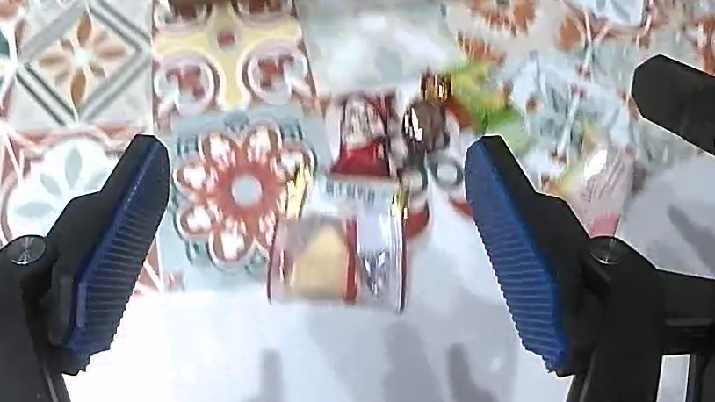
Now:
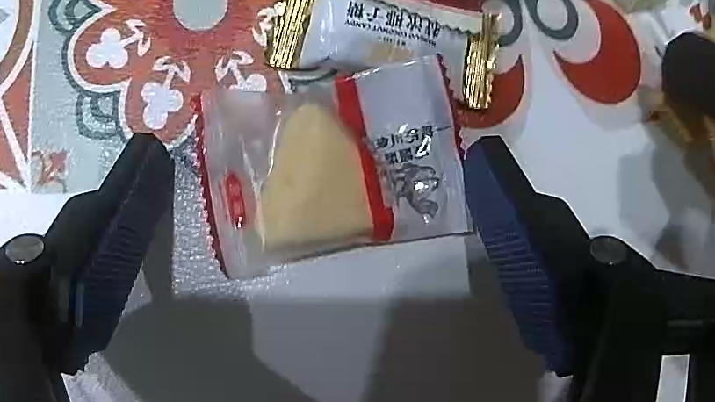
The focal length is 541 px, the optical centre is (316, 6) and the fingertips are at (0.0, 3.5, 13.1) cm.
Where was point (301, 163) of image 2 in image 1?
[318, 252]
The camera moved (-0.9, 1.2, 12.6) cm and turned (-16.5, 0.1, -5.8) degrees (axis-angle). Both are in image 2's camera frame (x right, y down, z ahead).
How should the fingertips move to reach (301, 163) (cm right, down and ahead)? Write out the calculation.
Same point in image 1: (318, 252)
Lens distortion: too large to triangulate
Depth ≈ 11.6 cm
Right of the camera = (x - centre x) * depth / focal length = (301 - 316) * 11.6 / 541 = -0.3 cm
Down from the camera = (y - centre y) * depth / focal length = (163 - 6) * 11.6 / 541 = 3.4 cm
Offset = (right, down, depth) - fingertips = (-0.3, 3.4, 11.6) - (0.0, 3.5, 13.1) = (-0.3, -0.1, -1.5) cm
Between the fingers? yes
